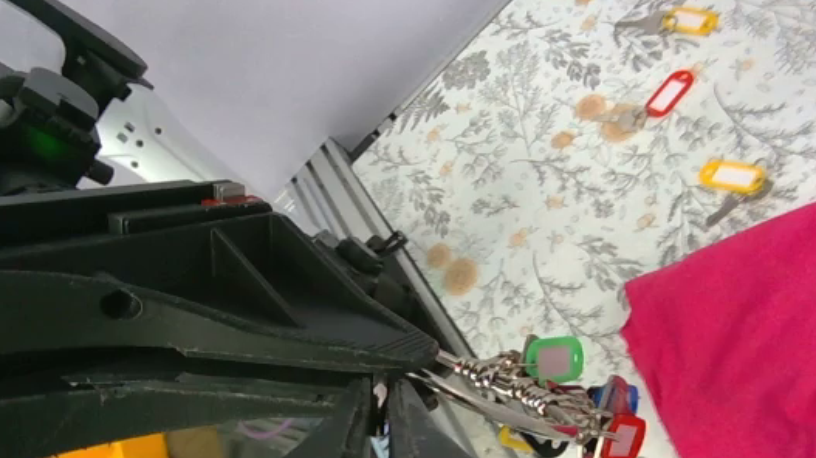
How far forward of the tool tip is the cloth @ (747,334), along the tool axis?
Counting only the direction the gripper points, the cloth @ (747,334) is ahead of the jaw tips by 6.6 inches.

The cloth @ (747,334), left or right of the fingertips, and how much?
To be in line with the cloth @ (747,334), the fingertips should slide 9.6 inches right.

